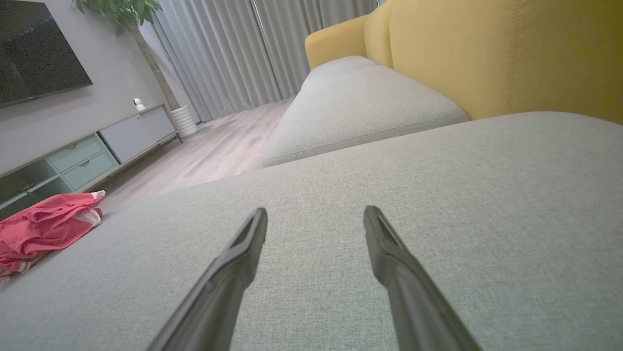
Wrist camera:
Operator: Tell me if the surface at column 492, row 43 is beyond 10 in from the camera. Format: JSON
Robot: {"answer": true}
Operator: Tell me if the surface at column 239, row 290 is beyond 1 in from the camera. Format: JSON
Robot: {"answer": true}
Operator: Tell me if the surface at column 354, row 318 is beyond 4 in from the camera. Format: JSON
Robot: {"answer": true}
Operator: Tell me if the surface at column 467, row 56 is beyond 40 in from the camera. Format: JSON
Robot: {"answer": false}
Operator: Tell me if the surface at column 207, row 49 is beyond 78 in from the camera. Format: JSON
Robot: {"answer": true}
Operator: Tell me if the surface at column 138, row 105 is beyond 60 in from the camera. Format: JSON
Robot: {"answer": true}
